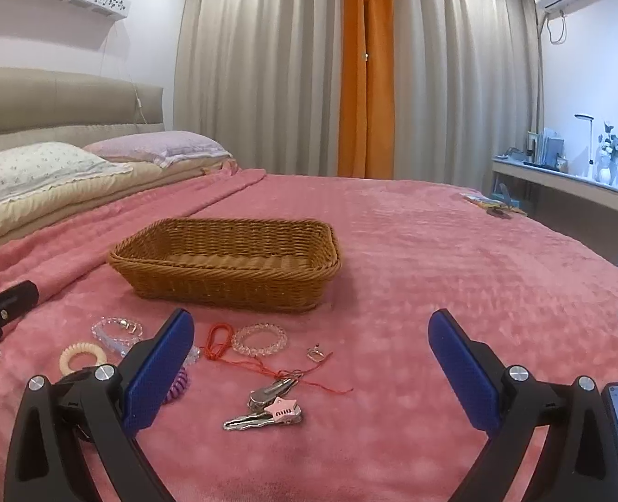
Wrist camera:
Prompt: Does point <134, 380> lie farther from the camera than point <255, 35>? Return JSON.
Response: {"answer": false}

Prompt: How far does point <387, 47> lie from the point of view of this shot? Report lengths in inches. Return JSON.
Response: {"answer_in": 67.2}

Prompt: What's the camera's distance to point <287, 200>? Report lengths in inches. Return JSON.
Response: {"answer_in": 34.7}

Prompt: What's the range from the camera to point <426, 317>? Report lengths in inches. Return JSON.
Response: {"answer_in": 11.6}

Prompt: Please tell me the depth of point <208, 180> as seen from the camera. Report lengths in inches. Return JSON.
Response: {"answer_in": 43.8}

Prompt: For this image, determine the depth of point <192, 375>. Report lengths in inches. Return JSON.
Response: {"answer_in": 8.3}

